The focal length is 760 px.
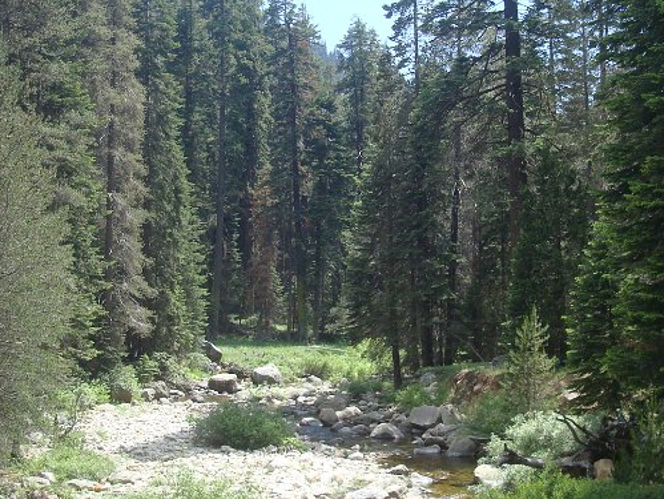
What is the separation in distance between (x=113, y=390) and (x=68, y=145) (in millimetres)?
7715

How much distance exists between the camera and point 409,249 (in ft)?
81.2

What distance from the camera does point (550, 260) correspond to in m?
18.6

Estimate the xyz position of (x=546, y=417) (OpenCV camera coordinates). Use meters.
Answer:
(3.99, 3.11, 14.35)

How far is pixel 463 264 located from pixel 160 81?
49.0ft

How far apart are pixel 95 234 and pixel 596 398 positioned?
17061 mm

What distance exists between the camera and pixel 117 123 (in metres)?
25.3

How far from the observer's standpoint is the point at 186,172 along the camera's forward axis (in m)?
33.3

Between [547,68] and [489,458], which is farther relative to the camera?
[547,68]

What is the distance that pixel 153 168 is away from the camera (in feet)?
101

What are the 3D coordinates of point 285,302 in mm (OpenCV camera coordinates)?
(-2989, 3372, 49002)

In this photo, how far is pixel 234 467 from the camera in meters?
15.6

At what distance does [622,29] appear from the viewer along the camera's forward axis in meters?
12.1

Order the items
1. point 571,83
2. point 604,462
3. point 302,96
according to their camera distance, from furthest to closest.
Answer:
point 302,96 > point 571,83 > point 604,462

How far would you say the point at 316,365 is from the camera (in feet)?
107

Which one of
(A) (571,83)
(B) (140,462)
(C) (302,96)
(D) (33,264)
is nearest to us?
(D) (33,264)

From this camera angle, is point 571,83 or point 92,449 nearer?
point 92,449

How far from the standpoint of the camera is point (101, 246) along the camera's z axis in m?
25.0

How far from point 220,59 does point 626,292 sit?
32026mm

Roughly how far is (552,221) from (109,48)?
15.5 m

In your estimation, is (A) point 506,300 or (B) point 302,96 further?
(B) point 302,96

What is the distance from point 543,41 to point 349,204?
86.0 ft

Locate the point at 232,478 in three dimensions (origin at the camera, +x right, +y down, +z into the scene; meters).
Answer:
(-1.84, 4.21, 14.34)
